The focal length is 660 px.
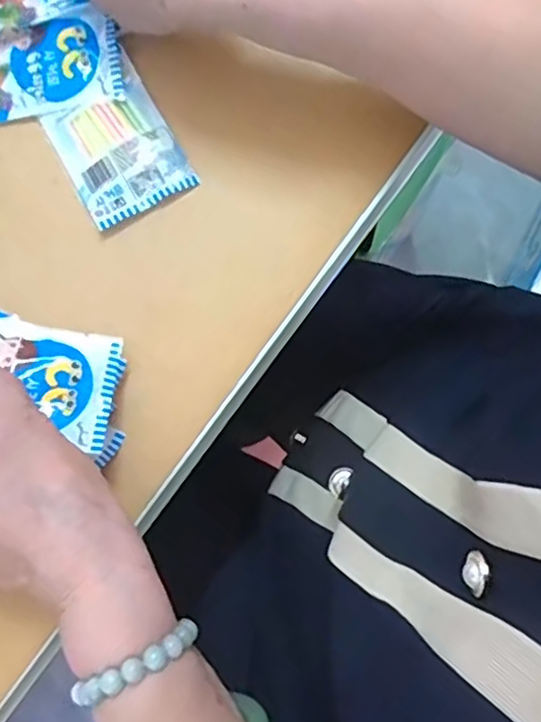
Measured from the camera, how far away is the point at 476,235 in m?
1.021

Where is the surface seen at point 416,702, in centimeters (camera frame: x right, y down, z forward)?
(5.3, 12.4, 24.2)

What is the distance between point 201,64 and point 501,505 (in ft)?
1.007

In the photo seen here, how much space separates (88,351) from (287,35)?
7.47 inches

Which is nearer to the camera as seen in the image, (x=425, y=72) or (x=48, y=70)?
(x=425, y=72)

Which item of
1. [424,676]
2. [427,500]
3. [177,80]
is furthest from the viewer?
[177,80]

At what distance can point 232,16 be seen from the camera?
0.325 meters

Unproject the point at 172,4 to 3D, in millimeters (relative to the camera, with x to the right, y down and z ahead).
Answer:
(-49, -178, 331)

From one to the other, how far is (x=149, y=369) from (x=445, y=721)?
228 millimetres

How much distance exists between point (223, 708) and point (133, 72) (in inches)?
13.75

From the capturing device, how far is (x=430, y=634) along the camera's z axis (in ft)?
0.846

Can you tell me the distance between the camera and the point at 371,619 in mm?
298

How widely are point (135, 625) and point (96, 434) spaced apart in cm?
10.2

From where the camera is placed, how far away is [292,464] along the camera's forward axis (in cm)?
45.5

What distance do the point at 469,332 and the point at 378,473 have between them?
158mm

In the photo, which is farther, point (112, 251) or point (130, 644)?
point (112, 251)

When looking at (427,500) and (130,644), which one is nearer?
(130,644)

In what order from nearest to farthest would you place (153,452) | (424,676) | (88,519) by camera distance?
(424,676) → (88,519) → (153,452)

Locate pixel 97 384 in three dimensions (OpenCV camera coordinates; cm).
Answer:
(-9.1, 1.2, 34.4)

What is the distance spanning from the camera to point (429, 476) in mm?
325

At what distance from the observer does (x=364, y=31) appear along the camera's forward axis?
321mm

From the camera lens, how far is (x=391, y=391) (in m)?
0.424

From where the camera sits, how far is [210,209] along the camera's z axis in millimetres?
384
